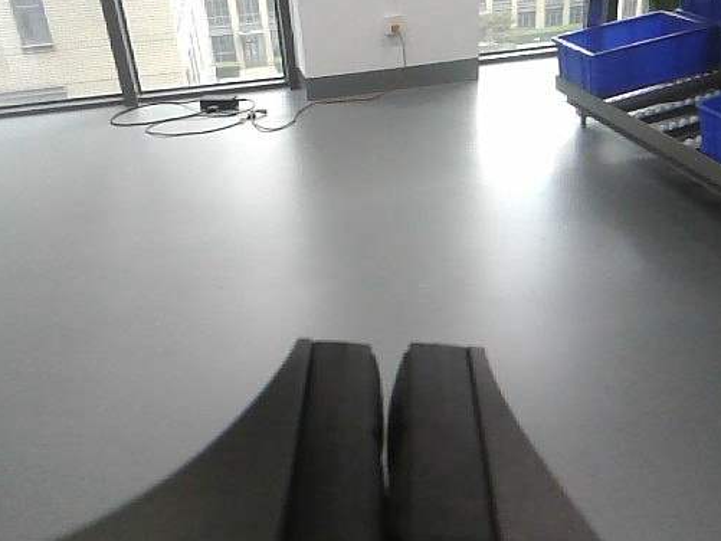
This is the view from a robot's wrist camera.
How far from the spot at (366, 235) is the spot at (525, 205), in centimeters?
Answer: about 51.8 centimeters
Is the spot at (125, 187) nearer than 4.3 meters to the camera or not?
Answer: yes
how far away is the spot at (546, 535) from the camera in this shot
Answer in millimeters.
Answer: about 87 millimeters
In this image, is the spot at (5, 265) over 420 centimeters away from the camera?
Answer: no
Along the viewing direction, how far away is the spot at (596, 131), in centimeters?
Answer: about 272.1 centimeters
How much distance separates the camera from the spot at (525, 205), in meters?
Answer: about 2.212 meters
